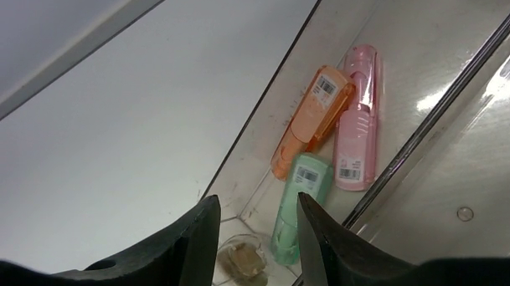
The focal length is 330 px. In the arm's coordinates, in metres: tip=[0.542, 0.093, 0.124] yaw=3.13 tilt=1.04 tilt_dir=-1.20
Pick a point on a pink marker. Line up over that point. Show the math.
Pink marker: pixel (358, 128)
Where the gripper would land: (327, 194)
Gap right in the picture: about 0.023 m
Gap up in the picture: about 0.041 m
Picture right, in the arm's axes = (cos(yaw), sin(yaw)) = (cos(3.13), sin(3.13)) = (-1.000, 0.012)
Picture up, in the arm's axes = (-sin(yaw), cos(yaw)) = (-0.012, -1.000)
Move = gap right * picture right + gap up * picture up = 0.023 * (-1.000, 0.012) + 0.041 * (-0.012, -1.000) = (-0.023, -0.041) m
New position = tip + move = (0.542, 0.093) + (-0.023, -0.041) = (0.519, 0.052) m
Distance to move = sqrt((-0.023)^2 + (-0.041)^2) = 0.047 m
Lined up to begin with (within 0.02 m)? 0.047 >= 0.02, so no
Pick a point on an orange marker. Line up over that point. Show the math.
Orange marker: pixel (314, 120)
Where the gripper would land: (327, 194)
Gap right in the picture: about -0.003 m
Gap up in the picture: about 0.047 m
Picture right, in the arm's axes = (cos(yaw), sin(yaw)) = (cos(3.13), sin(3.13)) = (-1.000, 0.012)
Picture up, in the arm's axes = (-sin(yaw), cos(yaw)) = (-0.012, -1.000)
Move = gap right * picture right + gap up * picture up = -0.003 * (-1.000, 0.012) + 0.047 * (-0.012, -1.000) = (0.002, -0.047) m
New position = tip + move = (0.542, 0.093) + (0.002, -0.047) = (0.544, 0.046) m
Distance to move = sqrt(0.002^2 + (-0.047)^2) = 0.047 m
Lined up to begin with (within 0.02 m)? 0.047 >= 0.02, so no
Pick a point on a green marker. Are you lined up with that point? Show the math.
Green marker: pixel (290, 212)
Where the gripper would land: (327, 194)
Gap right in the picture: about -0.027 m
Gap up in the picture: about -0.013 m
Picture right, in the arm's axes = (cos(yaw), sin(yaw)) = (cos(3.13), sin(3.13)) = (-1.000, 0.012)
Picture up, in the arm's axes = (-sin(yaw), cos(yaw)) = (-0.012, -1.000)
Move = gap right * picture right + gap up * picture up = -0.027 * (-1.000, 0.012) + (-0.013) * (-0.012, -1.000) = (0.027, 0.013) m
New position = tip + move = (0.542, 0.093) + (0.027, 0.013) = (0.569, 0.106) m
Distance to move = sqrt(0.027^2 + 0.013^2) = 0.030 m
Lined up (within 0.02 m)? 0.030 >= 0.02, so no
